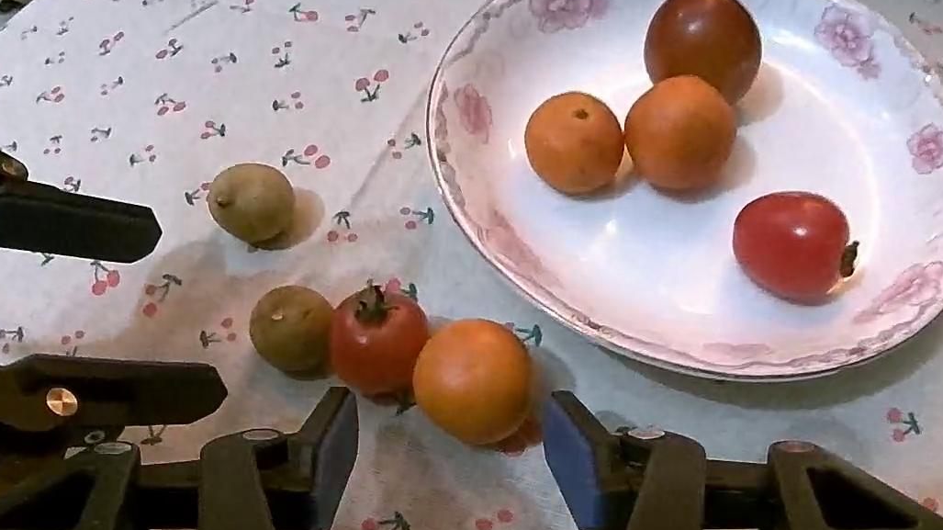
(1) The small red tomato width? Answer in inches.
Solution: 1.0 inches
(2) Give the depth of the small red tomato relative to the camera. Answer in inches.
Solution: 6.7 inches
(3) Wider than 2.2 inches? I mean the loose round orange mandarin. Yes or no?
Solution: No
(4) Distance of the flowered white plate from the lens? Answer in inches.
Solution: 7.3 inches
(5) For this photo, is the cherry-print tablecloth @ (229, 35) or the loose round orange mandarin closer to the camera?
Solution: The loose round orange mandarin
